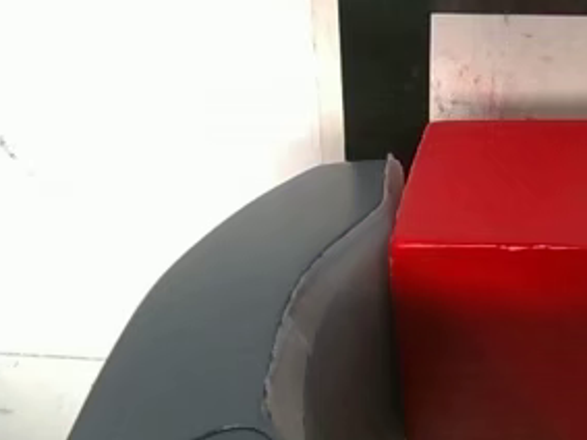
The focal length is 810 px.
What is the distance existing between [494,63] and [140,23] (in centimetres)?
7.2

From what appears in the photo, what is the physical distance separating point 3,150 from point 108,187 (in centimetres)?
2.5

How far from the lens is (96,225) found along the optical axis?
0.20 m

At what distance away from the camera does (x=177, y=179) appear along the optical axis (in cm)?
18.7

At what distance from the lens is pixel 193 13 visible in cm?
16.7

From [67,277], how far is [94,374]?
32 mm

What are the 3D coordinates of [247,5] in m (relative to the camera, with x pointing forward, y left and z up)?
(0.163, 0.009, 0.042)

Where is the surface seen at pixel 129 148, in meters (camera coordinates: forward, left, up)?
(0.185, 0.036, 0.016)

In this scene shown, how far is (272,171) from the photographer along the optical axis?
0.18 meters

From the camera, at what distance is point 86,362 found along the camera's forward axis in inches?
8.70

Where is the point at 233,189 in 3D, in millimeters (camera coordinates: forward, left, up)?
(186, 13, 7)

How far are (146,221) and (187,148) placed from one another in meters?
0.02

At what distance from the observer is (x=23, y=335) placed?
22.0 centimetres

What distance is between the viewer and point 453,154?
0.428ft

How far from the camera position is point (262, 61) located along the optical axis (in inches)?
6.65

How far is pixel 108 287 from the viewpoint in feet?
0.68

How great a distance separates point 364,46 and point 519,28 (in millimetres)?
31
